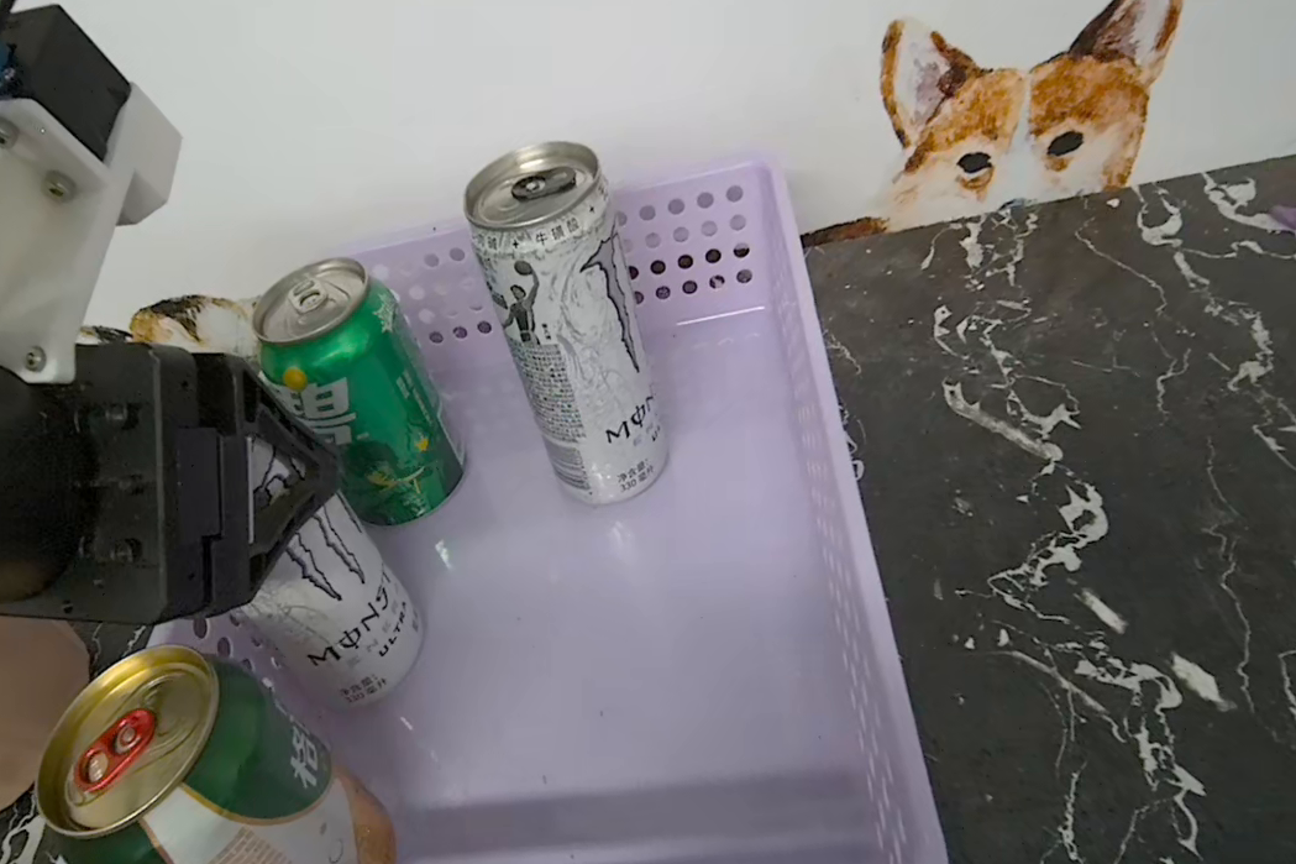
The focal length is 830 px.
1. Guess how far the lavender basket is from the lens.
A. 8.5 centimeters
B. 16.3 centimeters
C. 4.4 centimeters
D. 31.4 centimeters
D
2. How wide is the silver can @ (536, 200), so I know how far to open the claw?
A. 3.4 centimeters
B. 2.2 centimeters
C. 5.2 centimeters
D. 1.4 centimeters
C
3. From end to end, how long is the silver can @ (536, 200)?
A. 5.0 centimeters
B. 8.6 centimeters
C. 14.9 centimeters
D. 2.9 centimeters
C
4. What depth would a depth sensor at the camera report for the silver can @ (536, 200)?
A. 7.0 centimeters
B. 3.3 centimeters
C. 31.1 centimeters
D. 14.8 centimeters
C
